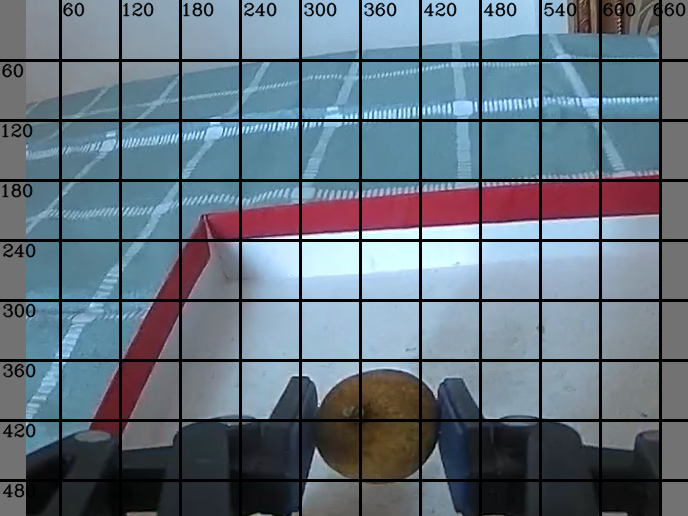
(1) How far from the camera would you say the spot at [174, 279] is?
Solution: 0.256 m
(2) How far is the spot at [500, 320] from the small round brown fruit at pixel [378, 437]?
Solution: 0.128 m
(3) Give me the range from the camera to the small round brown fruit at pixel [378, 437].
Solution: 0.133 m
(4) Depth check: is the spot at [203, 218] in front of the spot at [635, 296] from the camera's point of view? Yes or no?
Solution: no
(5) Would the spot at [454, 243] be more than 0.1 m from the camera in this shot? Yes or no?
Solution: yes
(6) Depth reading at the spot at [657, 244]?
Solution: 0.266 m
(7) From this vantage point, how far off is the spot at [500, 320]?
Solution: 0.249 m
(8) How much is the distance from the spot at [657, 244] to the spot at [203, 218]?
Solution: 0.203 m
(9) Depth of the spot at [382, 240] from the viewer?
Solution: 0.284 m
